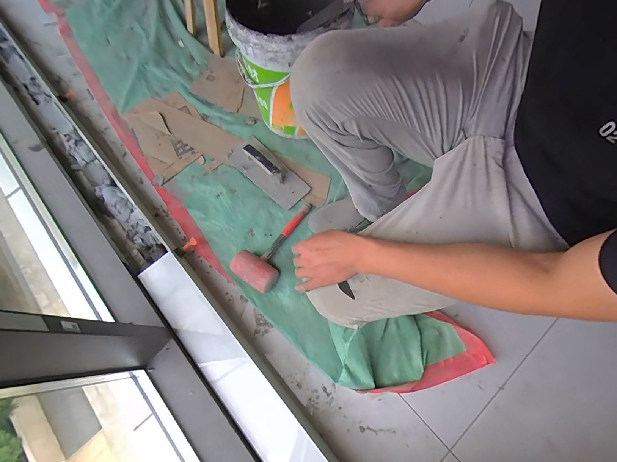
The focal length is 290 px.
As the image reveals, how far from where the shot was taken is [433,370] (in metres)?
0.716

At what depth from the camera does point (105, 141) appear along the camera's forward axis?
3.353 feet

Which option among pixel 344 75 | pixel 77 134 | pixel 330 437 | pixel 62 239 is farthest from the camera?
pixel 77 134

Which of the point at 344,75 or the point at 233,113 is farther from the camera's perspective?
the point at 233,113

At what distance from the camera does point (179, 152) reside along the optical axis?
39.48 inches

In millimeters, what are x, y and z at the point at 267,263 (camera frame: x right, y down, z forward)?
(-111, 88, 793)

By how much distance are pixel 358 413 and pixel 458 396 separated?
24.2 cm

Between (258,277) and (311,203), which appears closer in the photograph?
(258,277)

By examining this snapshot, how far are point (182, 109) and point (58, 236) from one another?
1.907ft

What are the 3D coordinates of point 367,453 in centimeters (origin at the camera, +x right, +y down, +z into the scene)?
(13.4, 50.7, 67.1)

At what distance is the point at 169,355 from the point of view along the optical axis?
670mm

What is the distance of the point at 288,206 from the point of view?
3.026ft

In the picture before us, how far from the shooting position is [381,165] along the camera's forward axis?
0.593m

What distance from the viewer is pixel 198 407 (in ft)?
2.084

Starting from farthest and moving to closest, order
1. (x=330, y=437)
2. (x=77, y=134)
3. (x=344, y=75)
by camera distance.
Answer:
(x=77, y=134)
(x=330, y=437)
(x=344, y=75)

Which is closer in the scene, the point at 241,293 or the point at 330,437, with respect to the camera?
the point at 330,437

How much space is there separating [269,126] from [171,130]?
13.89 inches

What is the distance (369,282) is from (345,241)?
0.290 feet

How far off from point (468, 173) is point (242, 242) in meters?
0.609

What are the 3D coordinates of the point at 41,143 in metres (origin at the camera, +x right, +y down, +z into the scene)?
(-0.816, -0.269, 0.899)

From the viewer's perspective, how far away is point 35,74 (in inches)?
42.07

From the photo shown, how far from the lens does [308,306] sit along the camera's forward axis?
2.582 ft

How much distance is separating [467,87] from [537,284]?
0.316m
